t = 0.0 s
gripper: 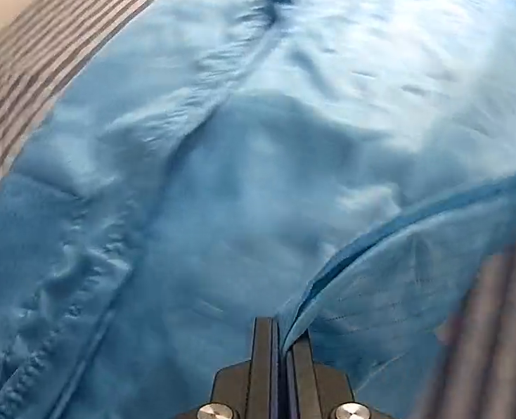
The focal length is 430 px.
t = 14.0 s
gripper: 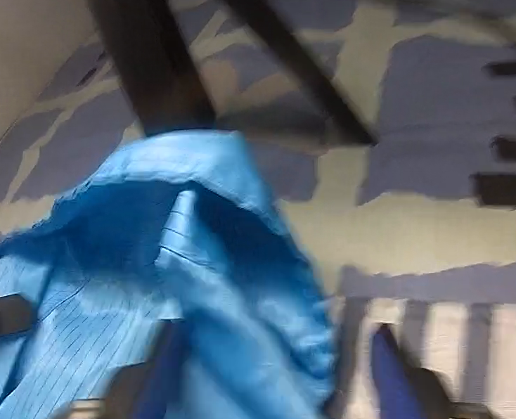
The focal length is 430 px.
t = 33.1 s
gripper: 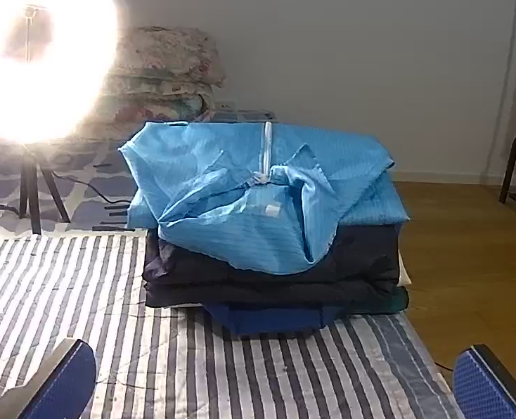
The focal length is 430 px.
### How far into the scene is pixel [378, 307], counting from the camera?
21.2 in.

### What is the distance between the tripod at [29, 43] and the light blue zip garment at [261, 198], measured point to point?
18.2 in.

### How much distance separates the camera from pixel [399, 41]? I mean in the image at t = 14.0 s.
10.4 in.

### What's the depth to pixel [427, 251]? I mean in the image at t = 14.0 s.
6.3 in.

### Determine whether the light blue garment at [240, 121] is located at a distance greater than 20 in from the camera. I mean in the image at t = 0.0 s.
No.

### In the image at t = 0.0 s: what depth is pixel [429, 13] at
14.1 in.

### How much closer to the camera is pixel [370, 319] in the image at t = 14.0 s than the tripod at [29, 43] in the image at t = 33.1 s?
16.8 in.

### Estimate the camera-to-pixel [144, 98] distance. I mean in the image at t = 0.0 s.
13.1 in.

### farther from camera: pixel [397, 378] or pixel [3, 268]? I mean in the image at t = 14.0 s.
Pixel [3, 268].

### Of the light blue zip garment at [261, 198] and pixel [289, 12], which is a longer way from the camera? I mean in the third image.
Pixel [289, 12].

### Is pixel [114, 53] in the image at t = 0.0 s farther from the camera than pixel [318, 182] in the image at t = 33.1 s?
No.

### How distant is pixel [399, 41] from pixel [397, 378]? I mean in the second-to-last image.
9.3 in.

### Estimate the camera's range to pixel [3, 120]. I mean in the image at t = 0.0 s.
15.2 in.

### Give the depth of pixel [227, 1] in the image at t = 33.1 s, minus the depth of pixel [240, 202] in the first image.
50.6 in.

